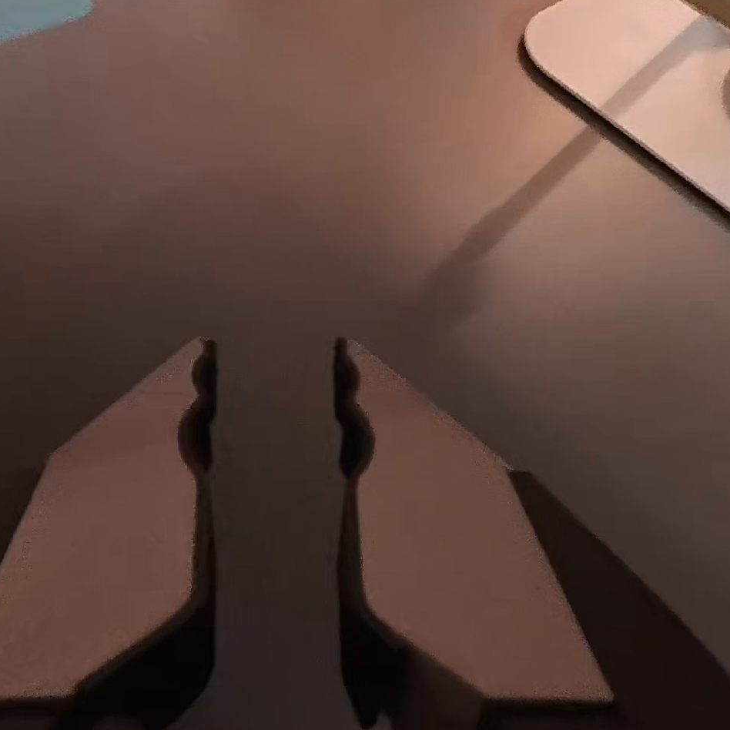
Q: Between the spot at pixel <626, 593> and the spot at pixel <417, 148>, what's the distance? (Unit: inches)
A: about 8.1 inches
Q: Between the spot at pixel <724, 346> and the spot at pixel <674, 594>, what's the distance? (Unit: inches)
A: about 3.6 inches
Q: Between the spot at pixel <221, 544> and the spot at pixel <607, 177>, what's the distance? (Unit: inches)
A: about 8.0 inches
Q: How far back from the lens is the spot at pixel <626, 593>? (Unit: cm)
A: about 7.9 centimetres
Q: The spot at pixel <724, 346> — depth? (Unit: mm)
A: about 231 millimetres
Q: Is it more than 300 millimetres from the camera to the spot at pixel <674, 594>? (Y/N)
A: N
